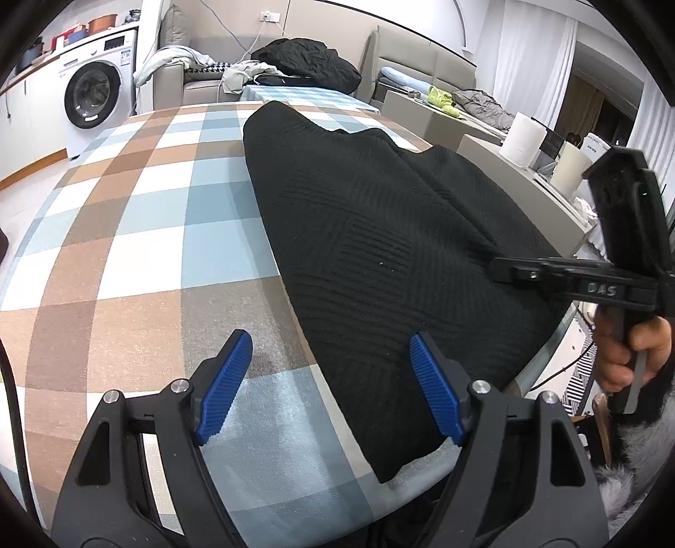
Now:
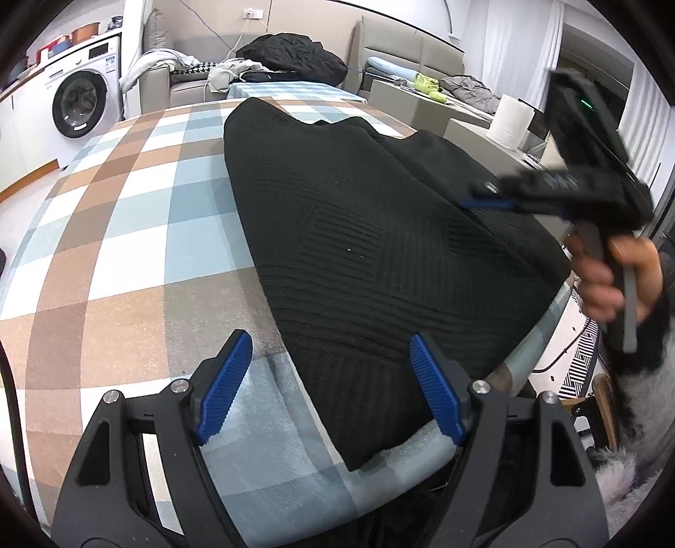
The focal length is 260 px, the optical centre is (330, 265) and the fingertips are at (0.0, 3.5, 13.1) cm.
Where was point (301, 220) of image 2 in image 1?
[331, 231]
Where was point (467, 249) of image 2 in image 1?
[485, 270]
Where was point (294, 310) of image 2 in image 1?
[326, 321]
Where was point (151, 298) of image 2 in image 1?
[167, 302]
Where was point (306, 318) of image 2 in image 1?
[338, 330]
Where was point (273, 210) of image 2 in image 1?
[297, 219]
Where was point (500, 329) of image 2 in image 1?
[512, 349]
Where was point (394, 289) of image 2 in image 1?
[423, 305]
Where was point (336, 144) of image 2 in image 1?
[358, 155]
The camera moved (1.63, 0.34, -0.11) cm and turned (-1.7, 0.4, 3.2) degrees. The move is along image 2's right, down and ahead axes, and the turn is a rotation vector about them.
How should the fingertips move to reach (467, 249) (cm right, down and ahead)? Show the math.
In image 1: (485, 270)
Lens distortion: too large to triangulate
Depth ~ 21.7 cm
Right of the camera ~ 12.7 cm
Down from the camera ~ -1.4 cm
From the fingertips = (right, down, depth) - fingertips = (12.7, -1.4, 21.7) - (0.0, 3.5, 13.1) = (12.7, -4.9, 8.6) cm
If I closed now, would that point be between the fingertips? no
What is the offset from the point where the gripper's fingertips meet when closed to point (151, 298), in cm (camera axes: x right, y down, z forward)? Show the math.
In image 1: (167, 302)
Lens distortion: too large to triangulate
Depth ~ 14.9 cm
Right of the camera ~ -12.5 cm
Down from the camera ~ 2.3 cm
From the fingertips = (right, down, depth) - fingertips = (-12.5, 2.3, 14.9) - (0.0, 3.5, 13.1) = (-12.5, -1.2, 1.8) cm
If I closed now, would that point be between the fingertips? no
